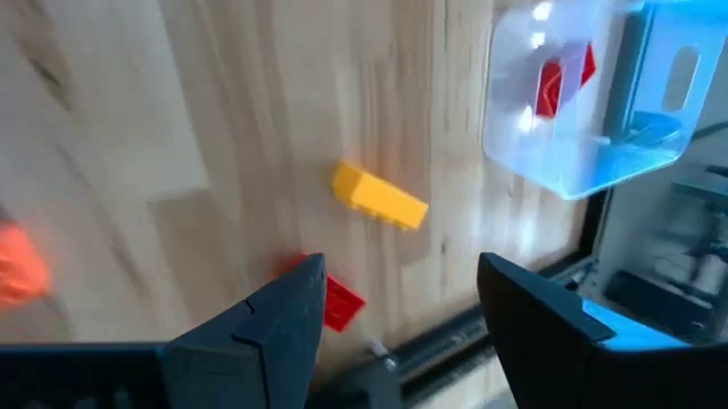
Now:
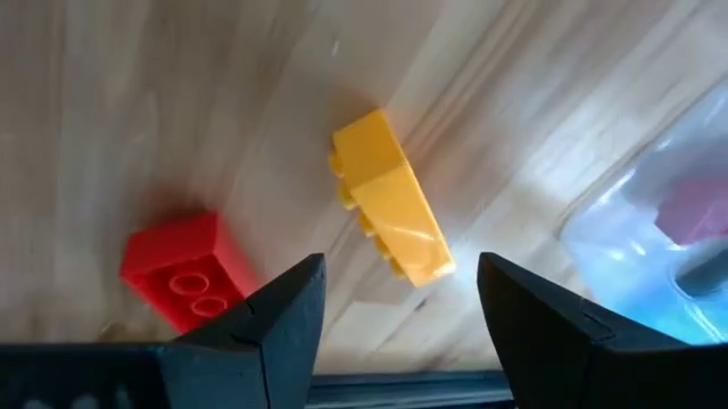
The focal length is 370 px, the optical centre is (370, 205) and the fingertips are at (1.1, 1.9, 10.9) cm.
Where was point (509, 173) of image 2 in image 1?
[426, 142]
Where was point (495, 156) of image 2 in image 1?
[411, 138]
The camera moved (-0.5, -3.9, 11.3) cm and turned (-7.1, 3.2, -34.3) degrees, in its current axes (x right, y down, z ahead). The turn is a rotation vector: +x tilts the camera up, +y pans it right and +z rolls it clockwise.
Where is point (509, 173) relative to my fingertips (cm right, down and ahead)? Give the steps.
Same point in image 1: (426, 142)
Lens distortion: small
With the camera's turn undone = (426, 142) rotated by (7.1, -3.2, 34.3) degrees = (447, 135)
Disparity in x = 447 - 509 = -62 px
Pixels from centre = 447 - 370 = 77 px
Depth = (focal length * move right - pixels from centre * move ahead) / disparity = (370 * (-0.5) - 77 * 11.3) / (-62) = (-185 - 870.1) / (-62) = -1055.1 / (-62) = 17.0 cm
Right of the camera = (x - centre x) * depth / focal length = (509 - 370) * 17.0 / 370 = 6.4 cm
Down from the camera = (y - centre y) * depth / focal length = (173 - 205) * 17.0 / 370 = -1.5 cm
From the fingertips = (right, down, depth) - fingertips = (6.4, -1.5, 17.0) - (1.1, 1.9, 10.9) = (5.3, -3.4, 6.1) cm
Would closing now pinch that exact spot? no
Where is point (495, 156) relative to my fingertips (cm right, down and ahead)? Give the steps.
Same point in image 1: (411, 138)
Lens distortion: small
With the camera's turn undone = (411, 138) rotated by (7.1, -3.2, 34.3) degrees = (437, 123)
Disparity in x = 437 - 495 = -58 px
Pixels from centre = 437 - 370 = 67 px
Depth = (focal length * move right - pixels from centre * move ahead) / disparity = (370 * (-0.5) - 67 * 11.3) / (-58) = (-185 - 757.1) / (-58) = -942.1 / (-58) = 16.2 cm
Right of the camera = (x - centre x) * depth / focal length = (495 - 370) * 16.2 / 370 = 5.5 cm
Down from the camera = (y - centre y) * depth / focal length = (156 - 205) * 16.2 / 370 = -2.1 cm
From the fingertips = (right, down, depth) - fingertips = (5.5, -2.1, 16.2) - (1.1, 1.9, 10.9) = (4.4, -4.0, 5.3) cm
Would closing now pinch that exact spot? no
